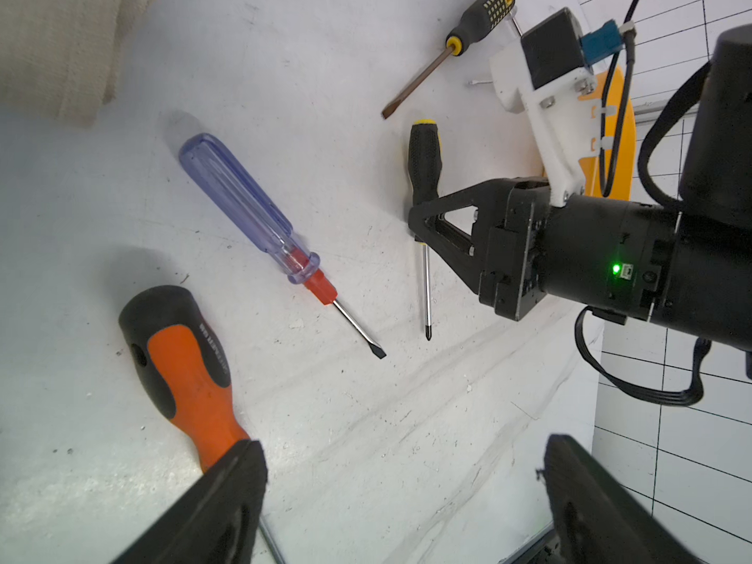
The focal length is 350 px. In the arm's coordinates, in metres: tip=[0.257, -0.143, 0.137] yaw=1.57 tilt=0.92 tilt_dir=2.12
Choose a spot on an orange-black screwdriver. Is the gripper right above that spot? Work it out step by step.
Orange-black screwdriver: at (182, 368)
Going straight down, the gripper lands at: (231, 361)
Error right in the picture ~ -0.022 m
Error up in the picture ~ 0.005 m
Picture right, in the arm's axes = (cos(yaw), sin(yaw)) = (cos(1.57), sin(1.57)) = (0.001, 1.000)
Picture up, in the arm's axes = (-sin(yaw), cos(yaw)) = (-1.000, 0.001)
Move = error right * picture right + error up * picture up = -0.022 * (0.001, 1.000) + 0.005 * (-1.000, 0.001) = (-0.005, -0.022) m
Goal = tip + move = (0.257, -0.143) + (-0.005, -0.022) = (0.252, -0.165) m
Distance to move = sqrt((-0.005)**2 + (-0.022)**2) = 0.023 m
Lined up (within 0.02 m)? 0.023 >= 0.02, so no
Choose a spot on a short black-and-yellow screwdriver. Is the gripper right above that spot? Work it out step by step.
Short black-and-yellow screwdriver: at (484, 14)
Going straight down, the gripper lands at: (231, 361)
Error right in the picture ~ 0.213 m
Error up in the picture ~ 0.228 m
Picture right, in the arm's axes = (cos(yaw), sin(yaw)) = (cos(1.57), sin(1.57)) = (0.001, 1.000)
Picture up, in the arm's axes = (-sin(yaw), cos(yaw)) = (-1.000, 0.001)
Move = error right * picture right + error up * picture up = 0.213 * (0.001, 1.000) + 0.228 * (-1.000, 0.001) = (-0.228, 0.213) m
Goal = tip + move = (0.257, -0.143) + (-0.228, 0.213) = (0.029, 0.070) m
Distance to move = sqrt((-0.228)**2 + 0.213**2) = 0.312 m
Lined up (within 0.02 m)? 0.312 >= 0.02, so no
